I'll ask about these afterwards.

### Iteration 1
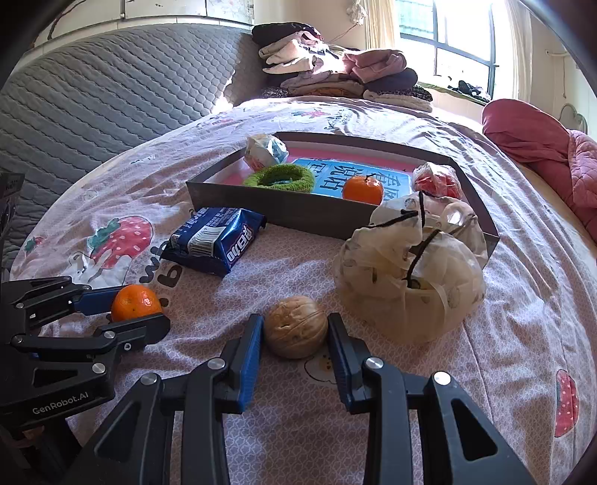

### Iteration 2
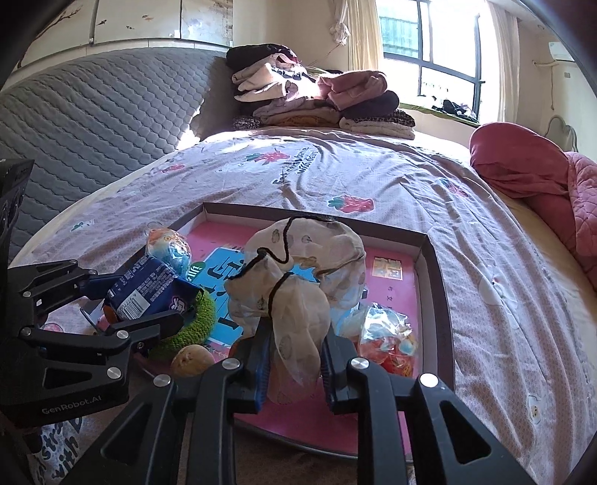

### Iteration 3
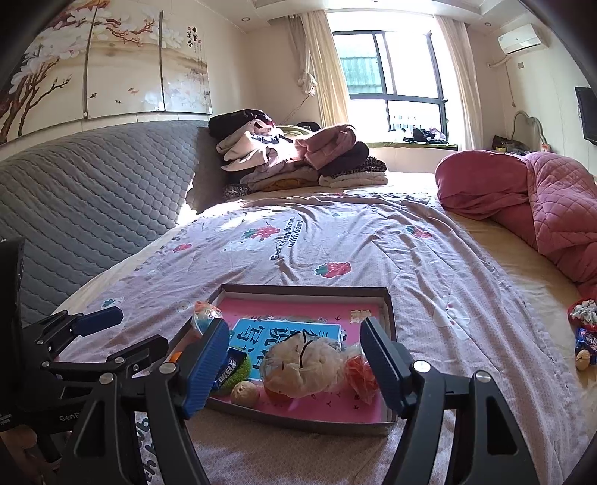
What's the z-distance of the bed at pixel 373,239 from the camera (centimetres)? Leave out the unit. 55.4
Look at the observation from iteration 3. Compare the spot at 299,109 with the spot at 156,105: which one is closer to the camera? spot at 156,105
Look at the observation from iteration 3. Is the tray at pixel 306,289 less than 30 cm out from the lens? No
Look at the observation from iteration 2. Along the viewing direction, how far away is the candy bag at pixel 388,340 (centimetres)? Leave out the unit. 10.7
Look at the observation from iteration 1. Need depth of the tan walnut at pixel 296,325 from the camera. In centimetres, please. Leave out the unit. 10.5
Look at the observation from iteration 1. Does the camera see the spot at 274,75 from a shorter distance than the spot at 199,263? No
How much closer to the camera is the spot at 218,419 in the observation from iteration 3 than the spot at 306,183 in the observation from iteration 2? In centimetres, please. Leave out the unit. 20.0
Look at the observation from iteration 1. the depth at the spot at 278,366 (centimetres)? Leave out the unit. 11.4
